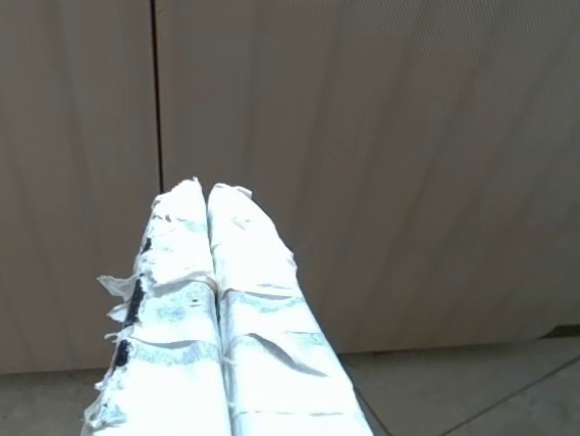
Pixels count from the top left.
1. Is pixel <430, 364> farther from the camera than pixel <375, 176>, or is it the other way around?
pixel <430, 364>
2. Any idea how far pixel <42, 432> is from pixel <256, 105> (inches)?
18.4
3. Pixel <42, 432> — depth (inches)?
26.5
